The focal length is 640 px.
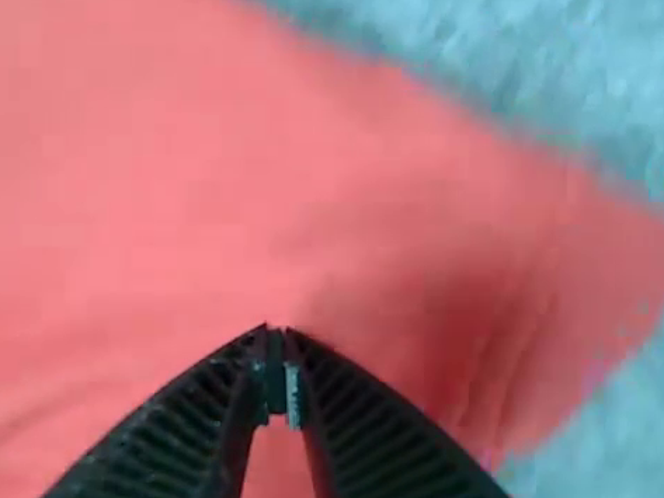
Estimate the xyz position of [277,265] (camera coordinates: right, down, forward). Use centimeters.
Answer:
(-1.2, 0.4, 14.2)

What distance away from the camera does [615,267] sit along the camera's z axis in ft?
0.454

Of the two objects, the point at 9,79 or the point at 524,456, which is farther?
the point at 524,456

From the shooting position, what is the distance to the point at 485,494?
0.088 m

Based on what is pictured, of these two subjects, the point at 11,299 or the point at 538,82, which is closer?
the point at 538,82

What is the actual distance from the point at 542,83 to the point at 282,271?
0.066m

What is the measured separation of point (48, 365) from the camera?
0.157 meters

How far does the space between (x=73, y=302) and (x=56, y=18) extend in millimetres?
62

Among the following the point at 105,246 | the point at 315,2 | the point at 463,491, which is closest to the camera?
the point at 463,491

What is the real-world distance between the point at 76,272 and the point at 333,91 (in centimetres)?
7.1

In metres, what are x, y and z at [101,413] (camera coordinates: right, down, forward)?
(-0.059, 0.042, 0.162)

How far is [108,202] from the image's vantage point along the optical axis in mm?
137

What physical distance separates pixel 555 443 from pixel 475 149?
8.2 centimetres

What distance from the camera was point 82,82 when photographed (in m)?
0.127

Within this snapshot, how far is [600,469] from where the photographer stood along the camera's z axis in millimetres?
164

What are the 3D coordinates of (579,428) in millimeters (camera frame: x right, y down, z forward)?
(61, 45, 159)

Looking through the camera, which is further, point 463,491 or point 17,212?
point 17,212

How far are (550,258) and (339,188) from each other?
0.048m

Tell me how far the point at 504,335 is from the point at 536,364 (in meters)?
0.012

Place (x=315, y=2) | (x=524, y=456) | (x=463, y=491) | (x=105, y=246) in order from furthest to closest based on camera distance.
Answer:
(x=524, y=456)
(x=105, y=246)
(x=315, y=2)
(x=463, y=491)

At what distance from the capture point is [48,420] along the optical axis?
0.164 meters

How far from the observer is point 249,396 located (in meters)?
0.114

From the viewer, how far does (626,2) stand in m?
0.117
